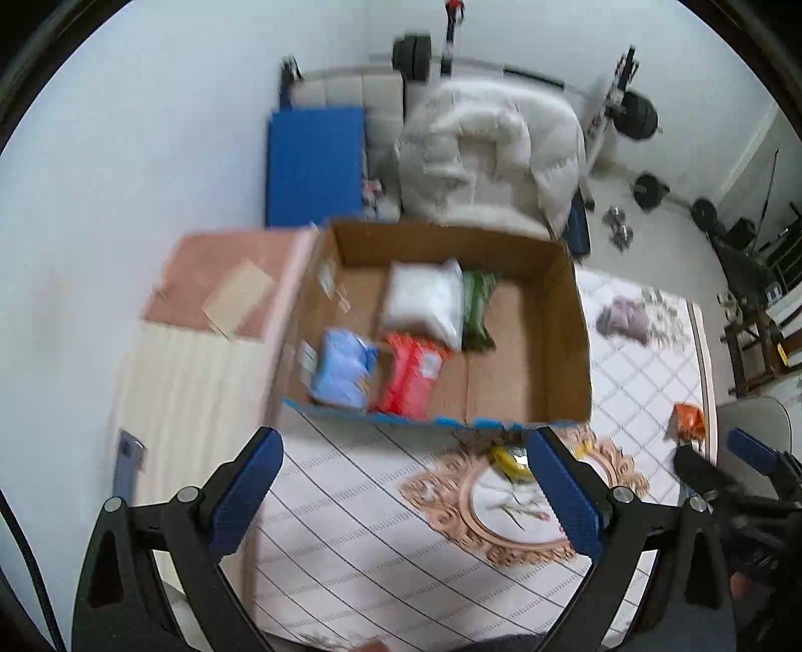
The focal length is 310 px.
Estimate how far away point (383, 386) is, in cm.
39.9
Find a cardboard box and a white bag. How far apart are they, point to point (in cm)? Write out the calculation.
Cardboard box: at (536, 379), depth ≈ 40.5 cm
White bag: at (424, 302), depth ≈ 37.9 cm
Offset in the image plane ≈ 19.1 cm
Depth offset = 40.5 - 37.9 = 2.6 cm
Straight-line distance = √(offset in the image plane² + depth offset²) = √(19.1² + 2.6²) = 19.3 cm
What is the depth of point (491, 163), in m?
0.785
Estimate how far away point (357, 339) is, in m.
0.391
